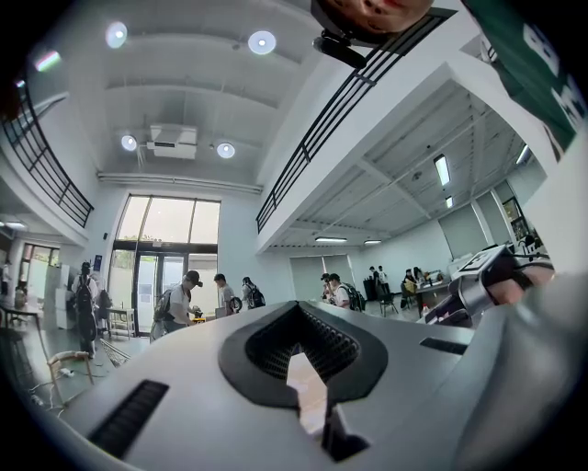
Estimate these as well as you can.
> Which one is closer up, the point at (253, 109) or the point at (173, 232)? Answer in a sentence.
Measured from the camera, the closer of the point at (253, 109) and the point at (173, 232) is the point at (253, 109).
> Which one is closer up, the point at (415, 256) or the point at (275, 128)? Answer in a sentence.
Measured from the camera, the closer of the point at (415, 256) and the point at (275, 128) is the point at (275, 128).
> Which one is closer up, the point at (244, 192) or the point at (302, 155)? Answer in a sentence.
Measured from the camera, the closer of the point at (244, 192) and the point at (302, 155) is the point at (302, 155).
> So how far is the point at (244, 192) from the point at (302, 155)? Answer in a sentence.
The vector from the point at (244, 192) to the point at (302, 155) has a length of 2.99 metres.
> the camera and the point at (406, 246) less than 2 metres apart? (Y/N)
N
